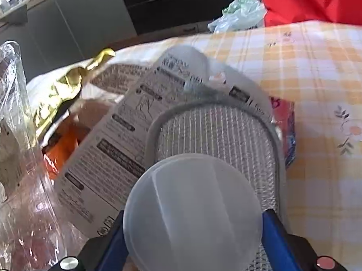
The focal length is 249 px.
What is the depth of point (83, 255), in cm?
8.0
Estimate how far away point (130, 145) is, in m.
0.171
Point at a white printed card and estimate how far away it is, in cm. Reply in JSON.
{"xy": [116, 145], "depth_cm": 17.0}
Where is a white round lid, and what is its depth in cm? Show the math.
Pixel: (197, 184)
Edge pixels: (123, 227), (262, 222)
Apparent span = sqrt((262 - 123)^2 + (227 - 222)^2) = 139 px
Real span: about 6.4 cm
Depth = focal length * real span / apparent span = 249 * 6.4 / 139 = 11.5 cm
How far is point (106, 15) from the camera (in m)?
1.802
